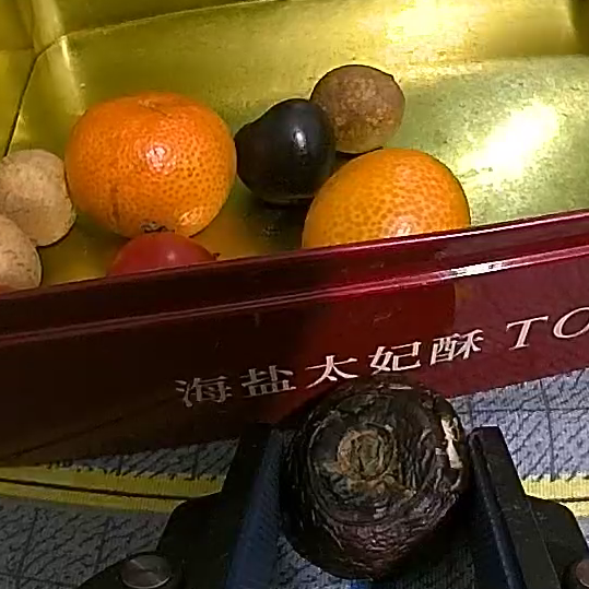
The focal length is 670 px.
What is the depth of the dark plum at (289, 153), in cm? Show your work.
Actual size ~ 2.5 cm
Endpoints: (245, 184), (330, 127)
Apparent size = sqrt((330 - 245)**2 + (184 - 127)**2) = 102 px
Depth = focal length * actual size / apparent size = 670 * 2.5 / 102 = 16.4 cm
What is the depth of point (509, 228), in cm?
10.1
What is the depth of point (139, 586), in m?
0.073
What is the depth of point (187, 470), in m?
0.128
